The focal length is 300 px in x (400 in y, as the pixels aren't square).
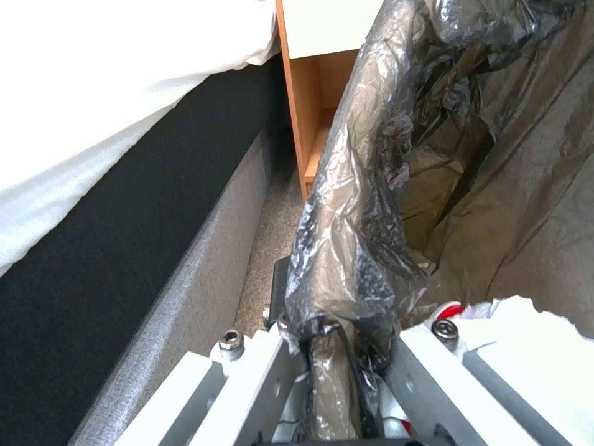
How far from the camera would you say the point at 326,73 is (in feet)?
2.94

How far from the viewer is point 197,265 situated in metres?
0.46

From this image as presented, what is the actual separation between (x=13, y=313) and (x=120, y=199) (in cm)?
12.0

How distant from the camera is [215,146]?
498 mm

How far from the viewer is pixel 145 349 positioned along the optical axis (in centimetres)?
37.5

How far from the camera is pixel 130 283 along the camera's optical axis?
358 millimetres

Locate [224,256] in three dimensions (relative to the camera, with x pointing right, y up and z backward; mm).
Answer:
(-132, -46, -557)

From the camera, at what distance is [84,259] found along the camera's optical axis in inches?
11.74

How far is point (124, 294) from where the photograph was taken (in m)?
0.35

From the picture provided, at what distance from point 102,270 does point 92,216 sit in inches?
1.80

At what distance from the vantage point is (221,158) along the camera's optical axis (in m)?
0.52

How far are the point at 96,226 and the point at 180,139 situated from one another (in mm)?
144

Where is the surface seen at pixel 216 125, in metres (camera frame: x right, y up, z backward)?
(-0.131, 0.119, -0.494)

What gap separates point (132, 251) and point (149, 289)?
51 millimetres

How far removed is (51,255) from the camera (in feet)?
0.88

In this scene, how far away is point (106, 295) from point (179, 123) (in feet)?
0.61

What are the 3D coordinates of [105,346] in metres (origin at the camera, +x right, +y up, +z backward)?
(-0.212, -0.103, -0.332)

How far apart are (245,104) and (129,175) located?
0.30 meters
